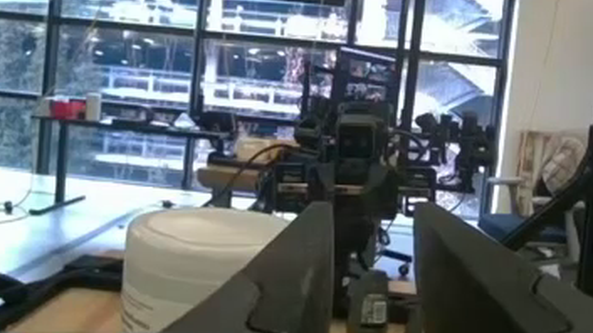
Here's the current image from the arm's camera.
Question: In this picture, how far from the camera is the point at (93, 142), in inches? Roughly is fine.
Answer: 189 in

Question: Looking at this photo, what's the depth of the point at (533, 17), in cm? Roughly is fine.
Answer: 420 cm

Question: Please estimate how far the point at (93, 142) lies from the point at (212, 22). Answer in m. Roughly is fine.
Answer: 1.45 m

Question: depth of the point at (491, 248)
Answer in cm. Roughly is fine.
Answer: 8 cm

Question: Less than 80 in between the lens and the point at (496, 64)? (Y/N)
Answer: N

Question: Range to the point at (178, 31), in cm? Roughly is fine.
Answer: 469 cm

